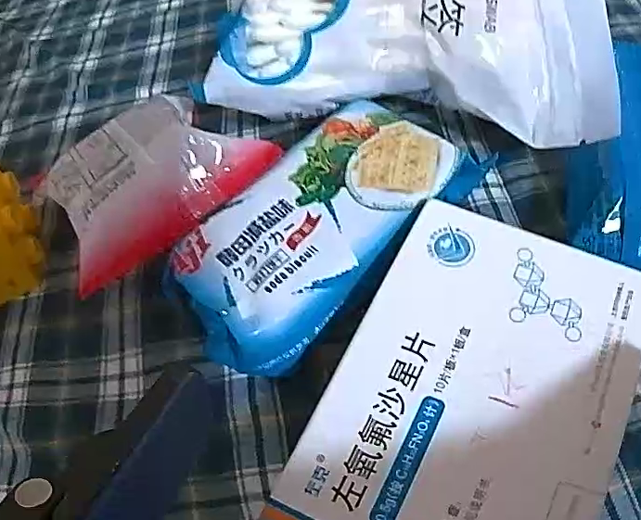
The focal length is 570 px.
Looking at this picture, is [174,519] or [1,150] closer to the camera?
[174,519]

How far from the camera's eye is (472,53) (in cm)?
15.5

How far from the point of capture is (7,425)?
148 millimetres

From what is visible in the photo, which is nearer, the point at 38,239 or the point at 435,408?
the point at 435,408

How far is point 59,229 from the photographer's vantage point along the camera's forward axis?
18.7cm

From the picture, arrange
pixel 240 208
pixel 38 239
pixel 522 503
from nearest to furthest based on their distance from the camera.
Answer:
pixel 522 503, pixel 240 208, pixel 38 239

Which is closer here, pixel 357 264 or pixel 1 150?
pixel 357 264

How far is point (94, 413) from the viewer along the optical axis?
148 millimetres

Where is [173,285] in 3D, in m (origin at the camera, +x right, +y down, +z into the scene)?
(-0.039, 0.007, 0.149)

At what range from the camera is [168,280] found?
15.1 cm

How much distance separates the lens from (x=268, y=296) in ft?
0.448

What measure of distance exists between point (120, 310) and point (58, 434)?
0.042 m

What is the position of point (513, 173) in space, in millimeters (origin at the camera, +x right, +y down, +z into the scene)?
(61, -27, 173)

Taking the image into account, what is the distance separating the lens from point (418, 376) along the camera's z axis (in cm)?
11.9

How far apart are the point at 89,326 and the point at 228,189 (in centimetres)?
6.1

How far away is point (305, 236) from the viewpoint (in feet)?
0.473

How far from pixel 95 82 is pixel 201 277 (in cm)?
14.1

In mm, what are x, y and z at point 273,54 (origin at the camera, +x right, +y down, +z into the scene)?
(-16, -60, 161)

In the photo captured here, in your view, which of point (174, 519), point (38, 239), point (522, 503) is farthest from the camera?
point (38, 239)

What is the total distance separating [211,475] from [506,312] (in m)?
0.082

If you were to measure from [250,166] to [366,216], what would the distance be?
0.037 meters

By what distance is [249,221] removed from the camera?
0.148 meters
